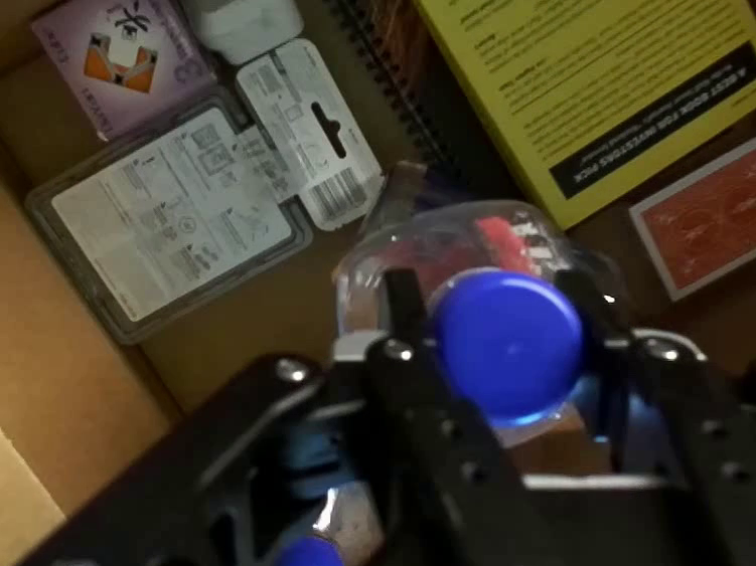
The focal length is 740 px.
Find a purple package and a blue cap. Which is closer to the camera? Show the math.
Purple package: pixel (115, 34), depth ≈ 33.8 cm
Blue cap: pixel (508, 323), depth ≈ 14.6 cm
Compare the depths: 14.6 < 33.8
Closer: blue cap
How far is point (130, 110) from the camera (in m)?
0.347
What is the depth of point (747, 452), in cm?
9.4
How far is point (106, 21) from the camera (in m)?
0.336
